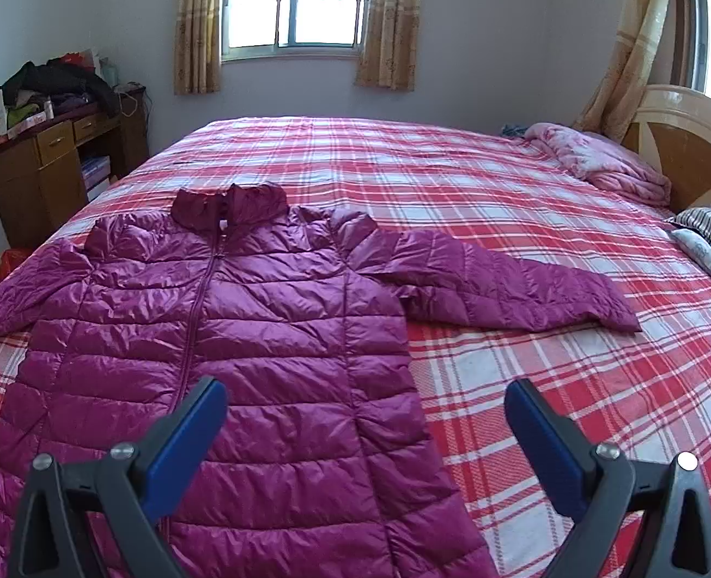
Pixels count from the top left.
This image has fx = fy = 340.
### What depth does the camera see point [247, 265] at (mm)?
383 mm.

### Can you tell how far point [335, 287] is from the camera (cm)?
35.1 cm.

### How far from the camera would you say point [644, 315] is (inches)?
14.3 in.

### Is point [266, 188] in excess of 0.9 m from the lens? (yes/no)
No.

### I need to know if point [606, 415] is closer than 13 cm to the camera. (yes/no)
No.

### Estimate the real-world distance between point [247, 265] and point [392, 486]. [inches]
11.4 in.

